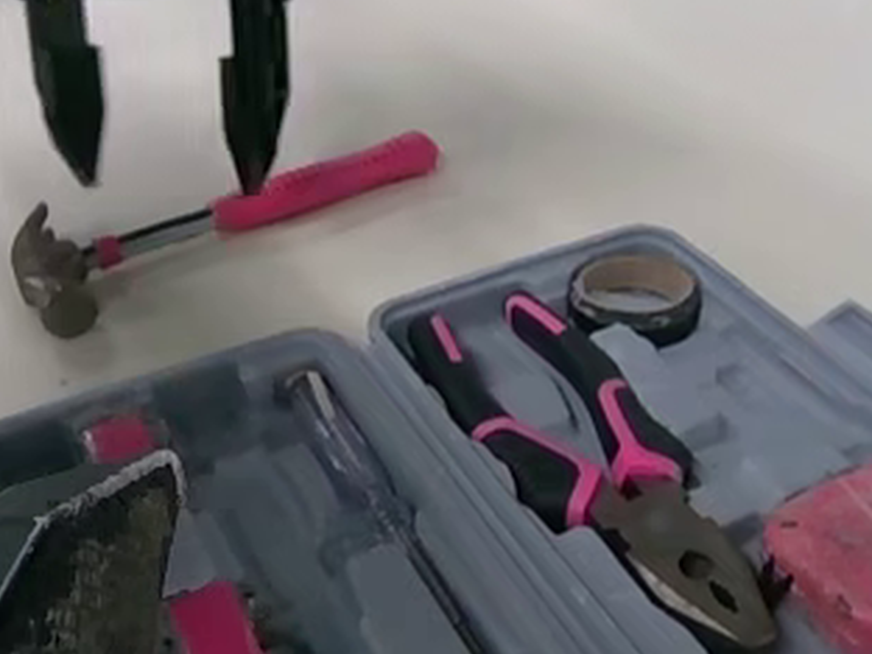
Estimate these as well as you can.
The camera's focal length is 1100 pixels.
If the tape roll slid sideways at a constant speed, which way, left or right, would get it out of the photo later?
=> left
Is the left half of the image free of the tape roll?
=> yes
